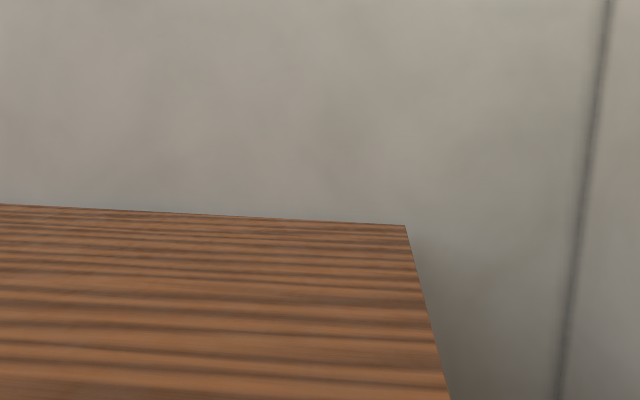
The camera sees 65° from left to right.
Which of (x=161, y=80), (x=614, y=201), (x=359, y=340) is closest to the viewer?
(x=359, y=340)

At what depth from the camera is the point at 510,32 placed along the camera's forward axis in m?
1.082

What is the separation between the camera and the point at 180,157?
1.211m

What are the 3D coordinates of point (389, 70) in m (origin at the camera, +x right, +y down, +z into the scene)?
(0.156, -0.291, 1.123)

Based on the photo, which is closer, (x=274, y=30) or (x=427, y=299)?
(x=274, y=30)

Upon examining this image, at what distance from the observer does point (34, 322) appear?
0.580m

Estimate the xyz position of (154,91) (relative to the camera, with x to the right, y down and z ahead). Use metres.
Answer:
(-0.394, -0.258, 1.188)

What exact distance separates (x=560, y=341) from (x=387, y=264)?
63.5 centimetres

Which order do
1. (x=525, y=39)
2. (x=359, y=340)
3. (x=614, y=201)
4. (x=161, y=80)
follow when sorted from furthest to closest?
(x=161, y=80) → (x=525, y=39) → (x=614, y=201) → (x=359, y=340)

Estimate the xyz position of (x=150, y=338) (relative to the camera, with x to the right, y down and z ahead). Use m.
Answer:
(-0.187, 0.153, 0.550)

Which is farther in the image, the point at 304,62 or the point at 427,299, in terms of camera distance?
the point at 427,299

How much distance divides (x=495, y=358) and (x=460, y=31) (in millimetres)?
778

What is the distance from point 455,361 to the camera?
4.051ft

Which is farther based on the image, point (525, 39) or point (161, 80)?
point (161, 80)

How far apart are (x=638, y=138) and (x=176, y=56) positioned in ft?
3.207

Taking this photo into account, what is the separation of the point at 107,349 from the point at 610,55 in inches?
42.25

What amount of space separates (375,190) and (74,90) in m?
0.765

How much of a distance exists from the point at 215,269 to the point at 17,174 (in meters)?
0.792

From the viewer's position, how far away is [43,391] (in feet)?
1.462

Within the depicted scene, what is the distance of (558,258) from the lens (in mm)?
1161

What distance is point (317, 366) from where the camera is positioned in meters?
0.502

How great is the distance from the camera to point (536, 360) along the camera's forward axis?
3.978 ft

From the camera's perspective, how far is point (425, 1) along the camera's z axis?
1.088 metres
